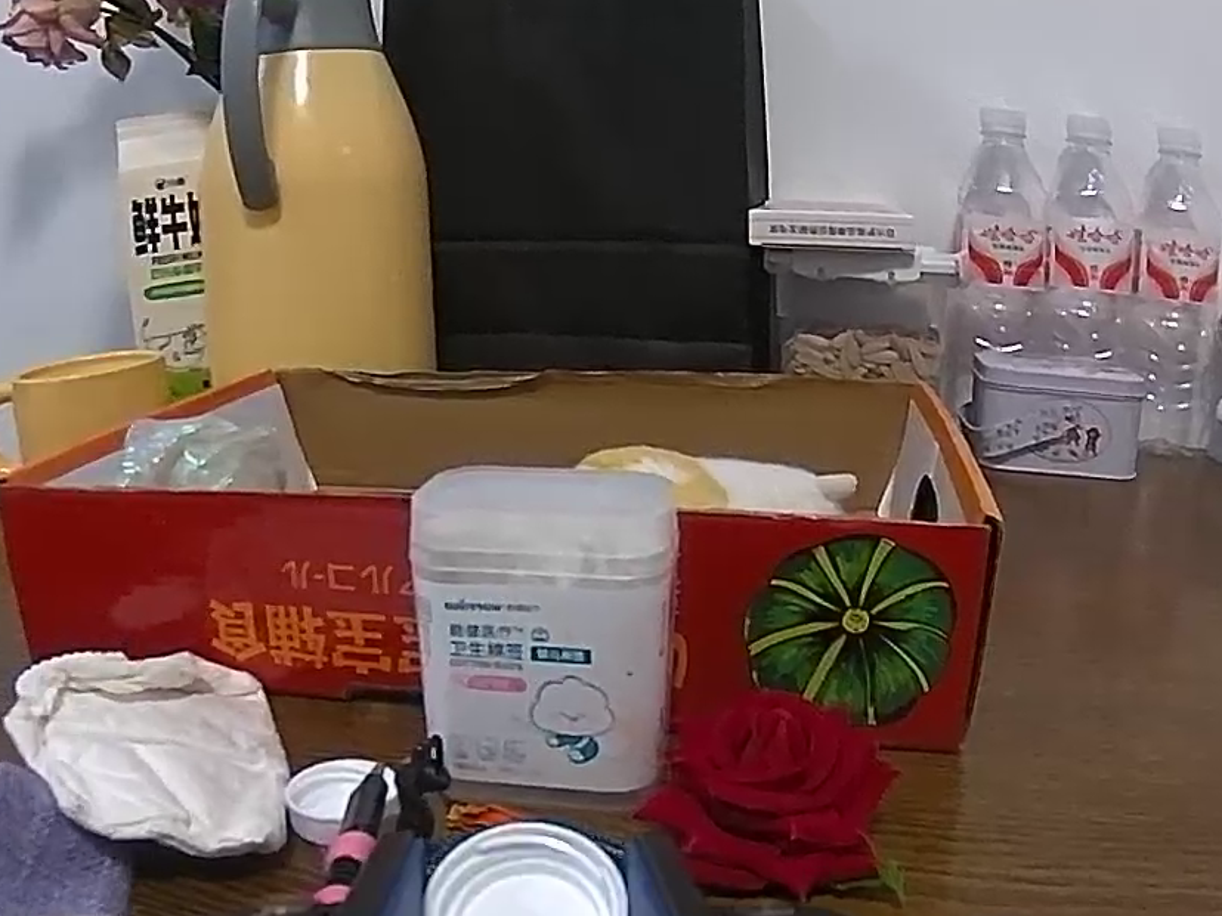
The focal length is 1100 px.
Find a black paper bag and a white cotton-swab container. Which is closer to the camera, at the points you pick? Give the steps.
Black paper bag: pixel (581, 139), depth ≈ 65.1 cm
White cotton-swab container: pixel (545, 627), depth ≈ 26.5 cm
Comparison: 26.5 < 65.1
Answer: white cotton-swab container
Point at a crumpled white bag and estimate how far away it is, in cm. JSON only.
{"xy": [152, 743], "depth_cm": 27.2}
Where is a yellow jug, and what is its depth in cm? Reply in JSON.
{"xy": [313, 198], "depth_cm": 56.9}
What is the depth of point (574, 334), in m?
0.69
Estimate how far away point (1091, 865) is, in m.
0.25
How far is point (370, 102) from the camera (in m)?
0.58
